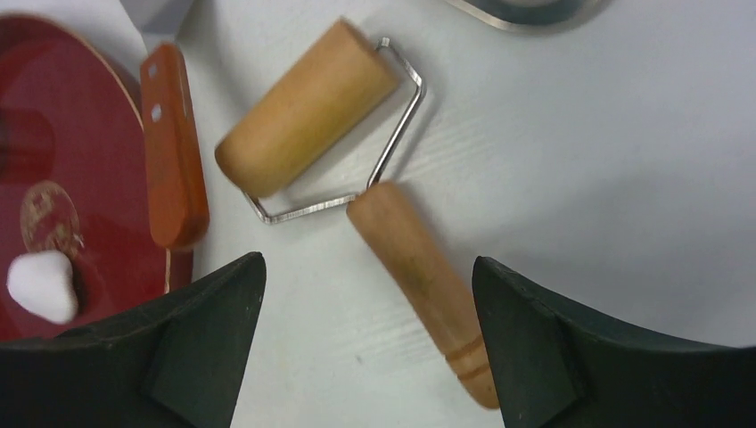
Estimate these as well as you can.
Suppose the gripper extends 22 cm forward. Do the fingertips end up short of the point level with the red plate located at column 71, row 137?
[a] No [b] Yes
a
Would reaching the wooden roller located at column 382, row 214 require the gripper fingertips to move farther than 9 cm in a straight line?
[a] Yes [b] No
b
The red plate located at column 71, row 137 won't move. To reach it, does the wooden roller located at column 382, row 214 go up or down in the image?
[a] up [b] down
a
hey, in this photo is the wooden roller located at column 382, row 214 on the left or right side of the red plate located at column 71, row 137?
[a] right [b] left
a
